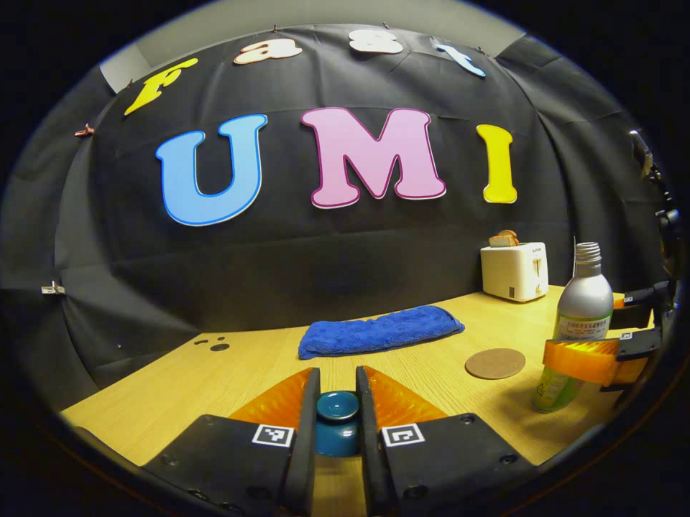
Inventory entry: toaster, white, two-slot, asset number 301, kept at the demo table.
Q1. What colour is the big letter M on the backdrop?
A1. Pink with a darker edge

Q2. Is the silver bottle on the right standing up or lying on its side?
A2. The silver bottle is standing upright.

Q3. i need the depth for the brown coaster at (494,363)
Use a full sentence.
A3. The range from the camera to the brown coaster at (494,363) is 26.1 centimeters.

Q4. i need the depth for the folded blue towel at (381,330)
Use a full sentence.
A4. Seen from the camera, the folded blue towel at (381,330) lies at a depth of 46.9 centimeters.

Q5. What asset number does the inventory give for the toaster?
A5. Asset number 301

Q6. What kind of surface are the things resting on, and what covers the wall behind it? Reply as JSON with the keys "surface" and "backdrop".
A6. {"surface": "light wooden table", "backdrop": "black cloth"}

Q7. Which would the camera see as farther away: pixel (383,371) or the spot at (338,416)? Use a full sentence.
A7. Of the two, pixel (383,371) and the spot at (338,416), the farther is pixel (383,371).

